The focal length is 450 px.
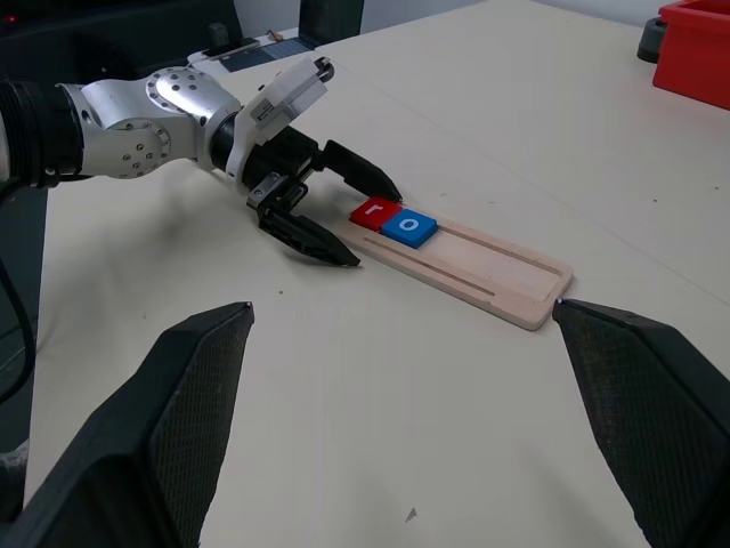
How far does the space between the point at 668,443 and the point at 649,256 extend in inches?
11.30

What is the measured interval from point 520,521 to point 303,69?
10.88 inches

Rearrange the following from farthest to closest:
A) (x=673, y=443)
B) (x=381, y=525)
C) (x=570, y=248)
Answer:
1. (x=570, y=248)
2. (x=381, y=525)
3. (x=673, y=443)

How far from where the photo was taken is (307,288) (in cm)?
31.9

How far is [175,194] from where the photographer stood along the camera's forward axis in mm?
420

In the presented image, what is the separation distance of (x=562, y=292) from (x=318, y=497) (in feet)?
0.636

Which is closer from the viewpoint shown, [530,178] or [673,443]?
[673,443]

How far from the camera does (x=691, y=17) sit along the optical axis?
45.2 cm

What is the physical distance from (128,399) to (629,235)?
34.8cm

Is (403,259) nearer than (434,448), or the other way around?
(434,448)

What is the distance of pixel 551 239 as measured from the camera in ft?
1.083

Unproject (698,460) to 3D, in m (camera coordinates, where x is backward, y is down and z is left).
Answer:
(-0.060, 0.025, -0.046)

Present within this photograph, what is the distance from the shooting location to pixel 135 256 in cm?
36.2

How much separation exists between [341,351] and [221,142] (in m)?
0.183

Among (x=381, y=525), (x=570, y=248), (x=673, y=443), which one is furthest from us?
(x=570, y=248)

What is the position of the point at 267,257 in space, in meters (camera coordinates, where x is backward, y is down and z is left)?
(-0.346, -0.012, 0.070)

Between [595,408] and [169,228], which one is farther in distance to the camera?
[169,228]

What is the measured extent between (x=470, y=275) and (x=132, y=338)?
23.4 centimetres

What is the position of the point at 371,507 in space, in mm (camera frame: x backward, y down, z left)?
(-207, 107, -6)

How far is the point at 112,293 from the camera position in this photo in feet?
1.102

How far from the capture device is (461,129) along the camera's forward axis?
1.517 feet

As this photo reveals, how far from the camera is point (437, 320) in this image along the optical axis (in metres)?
0.287

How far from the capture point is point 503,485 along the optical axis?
20.9 cm
